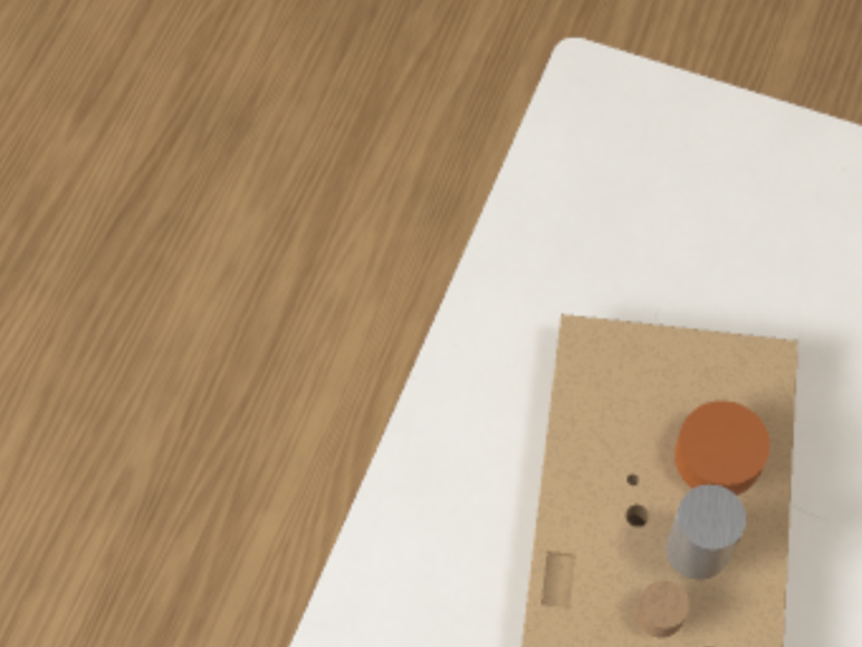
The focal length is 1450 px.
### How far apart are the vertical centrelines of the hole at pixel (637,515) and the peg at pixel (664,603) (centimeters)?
Approx. 5.1 cm.

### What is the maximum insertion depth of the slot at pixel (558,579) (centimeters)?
Approx. 0.4 cm.

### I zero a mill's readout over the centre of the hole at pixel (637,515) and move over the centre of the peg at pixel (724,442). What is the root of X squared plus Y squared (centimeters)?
Approx. 5.3 cm.

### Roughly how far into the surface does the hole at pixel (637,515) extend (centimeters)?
Approx. 1.6 cm.

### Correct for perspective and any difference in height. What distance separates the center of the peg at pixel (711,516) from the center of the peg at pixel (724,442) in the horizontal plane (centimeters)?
Approx. 5.1 cm.

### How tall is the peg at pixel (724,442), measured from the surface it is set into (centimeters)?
Approx. 1.9 cm.

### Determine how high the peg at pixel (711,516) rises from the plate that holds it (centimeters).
Approx. 4.8 cm.

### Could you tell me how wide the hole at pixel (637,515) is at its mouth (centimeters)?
Approx. 1.2 cm.

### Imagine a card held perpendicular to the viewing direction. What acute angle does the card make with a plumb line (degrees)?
Approx. 63 deg.

